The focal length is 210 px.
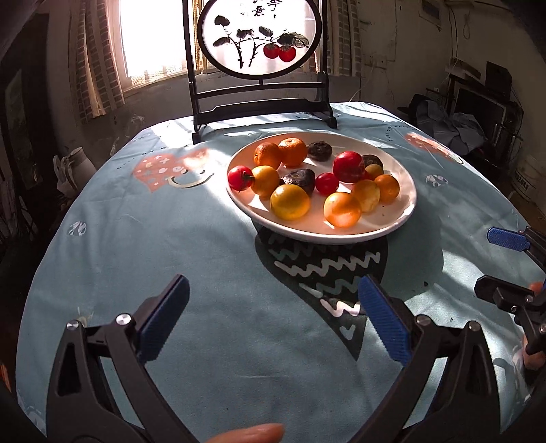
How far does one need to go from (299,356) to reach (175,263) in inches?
5.81

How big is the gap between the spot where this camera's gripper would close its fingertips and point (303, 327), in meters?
0.061

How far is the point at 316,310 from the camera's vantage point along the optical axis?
159 millimetres

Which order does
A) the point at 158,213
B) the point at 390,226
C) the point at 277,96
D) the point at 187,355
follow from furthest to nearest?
the point at 277,96
the point at 158,213
the point at 390,226
the point at 187,355

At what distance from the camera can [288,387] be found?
0.112m

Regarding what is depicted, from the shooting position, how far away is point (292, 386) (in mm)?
112

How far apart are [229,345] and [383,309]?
0.386ft

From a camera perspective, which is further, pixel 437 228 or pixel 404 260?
pixel 437 228

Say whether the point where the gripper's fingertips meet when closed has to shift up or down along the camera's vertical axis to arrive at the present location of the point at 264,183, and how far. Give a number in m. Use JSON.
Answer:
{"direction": "up", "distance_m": 0.074}

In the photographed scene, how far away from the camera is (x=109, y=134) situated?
88.9cm

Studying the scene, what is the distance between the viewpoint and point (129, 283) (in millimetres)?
174

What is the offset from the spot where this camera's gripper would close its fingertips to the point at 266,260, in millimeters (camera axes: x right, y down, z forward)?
(-7, 8, 70)

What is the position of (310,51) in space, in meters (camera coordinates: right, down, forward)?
(0.091, -0.401, 0.389)

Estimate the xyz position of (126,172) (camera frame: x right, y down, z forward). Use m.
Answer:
(-0.285, -0.085, 0.329)

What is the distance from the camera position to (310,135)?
14.00 inches

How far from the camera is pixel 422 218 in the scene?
0.227m

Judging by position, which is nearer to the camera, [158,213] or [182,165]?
[158,213]

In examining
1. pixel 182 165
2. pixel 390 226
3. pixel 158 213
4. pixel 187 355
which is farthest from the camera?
pixel 182 165

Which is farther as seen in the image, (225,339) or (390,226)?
(390,226)

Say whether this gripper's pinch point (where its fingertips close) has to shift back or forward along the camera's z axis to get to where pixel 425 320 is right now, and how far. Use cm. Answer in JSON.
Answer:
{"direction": "back", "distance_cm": 6.8}

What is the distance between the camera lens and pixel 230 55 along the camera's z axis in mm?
399

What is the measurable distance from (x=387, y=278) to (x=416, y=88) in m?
1.547

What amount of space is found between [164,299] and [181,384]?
0.310ft

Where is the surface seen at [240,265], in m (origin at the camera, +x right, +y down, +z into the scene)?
(-0.031, 0.047, 0.196)

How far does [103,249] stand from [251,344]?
219 millimetres

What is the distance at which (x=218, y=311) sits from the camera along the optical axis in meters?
0.160

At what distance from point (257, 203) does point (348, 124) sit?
0.402 metres
